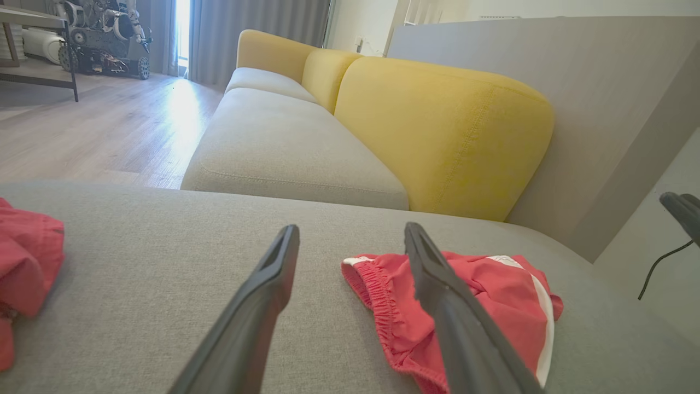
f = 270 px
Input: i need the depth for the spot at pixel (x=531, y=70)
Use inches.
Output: Around 32.1 inches.
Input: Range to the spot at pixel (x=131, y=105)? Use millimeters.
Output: Approximately 1782 millimeters.
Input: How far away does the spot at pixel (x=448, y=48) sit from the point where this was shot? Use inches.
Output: I'd say 46.6 inches.
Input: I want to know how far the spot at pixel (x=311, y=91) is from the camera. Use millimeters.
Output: Close to 2106 millimeters.
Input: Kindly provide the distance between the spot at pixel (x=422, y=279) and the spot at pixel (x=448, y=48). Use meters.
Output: Straight line: 1.394 meters.
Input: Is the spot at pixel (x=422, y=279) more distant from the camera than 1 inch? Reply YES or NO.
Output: YES
